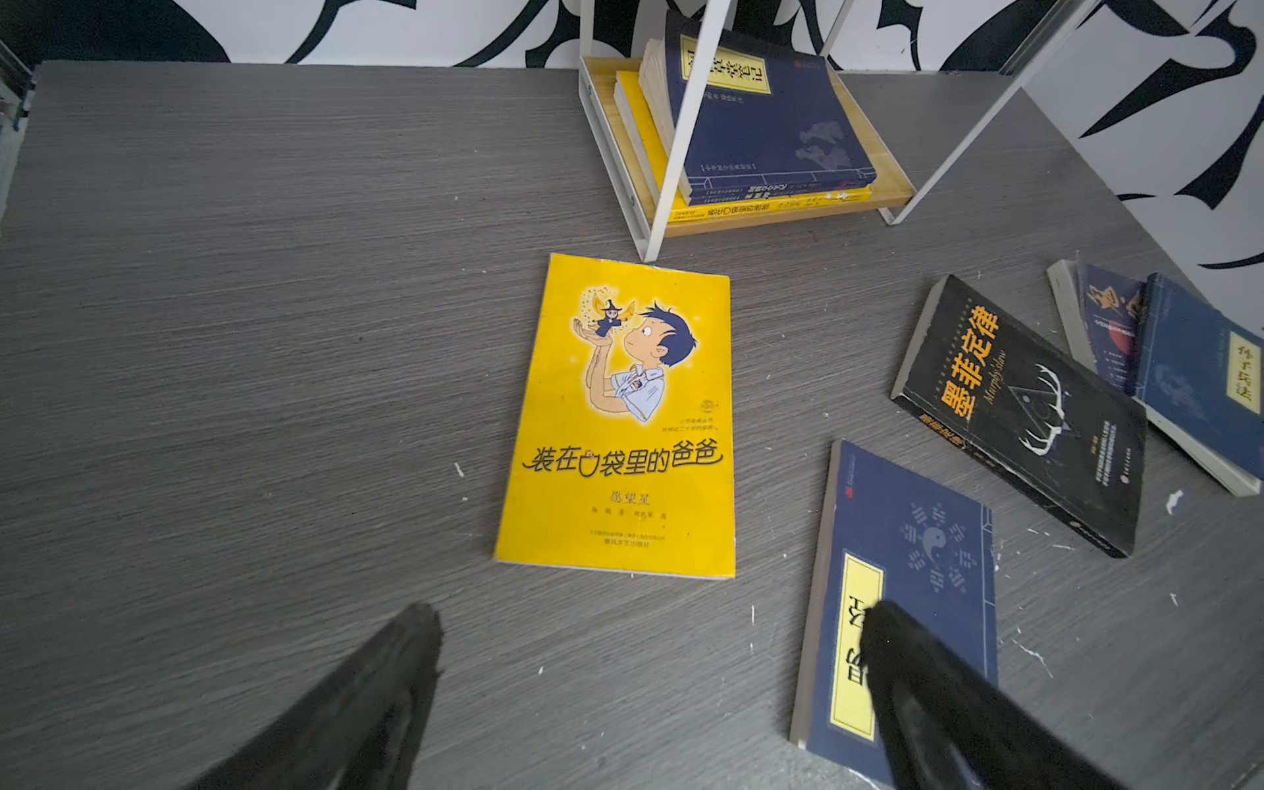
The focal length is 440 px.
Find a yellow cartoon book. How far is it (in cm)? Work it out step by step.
Location: (621, 470)
Opposite edges: (614, 569), (642, 265)
Apparent size = √((642 − 614)² + (569 − 265)²) = 305 px
Physical size ≈ 21.1 cm
Distance from the camera = focal length × physical size ÷ apparent size = 440 × 21.1 ÷ 305 = 30.4 cm
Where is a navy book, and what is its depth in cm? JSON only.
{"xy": [906, 536], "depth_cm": 31.8}
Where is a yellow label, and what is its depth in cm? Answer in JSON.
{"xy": [862, 577], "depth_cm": 29.7}
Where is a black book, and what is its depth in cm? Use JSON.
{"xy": [989, 385], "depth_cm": 38.6}
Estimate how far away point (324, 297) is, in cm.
30.8
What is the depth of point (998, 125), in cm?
61.5
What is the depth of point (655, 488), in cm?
28.8
